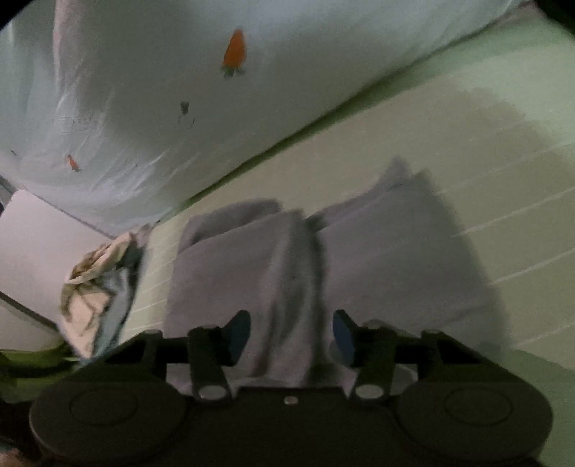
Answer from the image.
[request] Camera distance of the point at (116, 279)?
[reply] about 23.0 inches
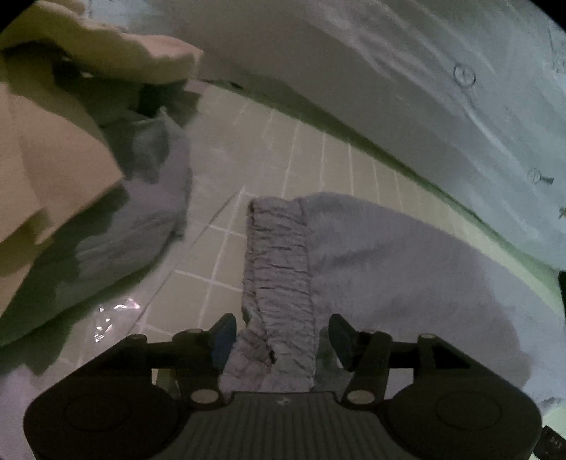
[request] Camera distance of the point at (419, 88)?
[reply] about 8.9 inches
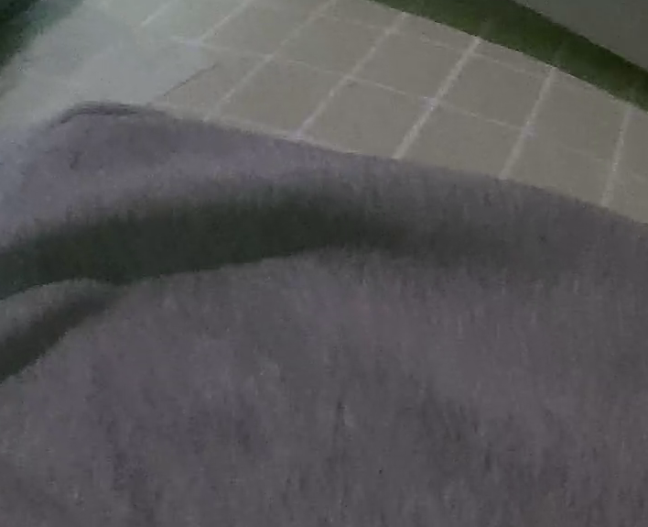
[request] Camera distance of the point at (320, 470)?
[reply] about 5.8 inches
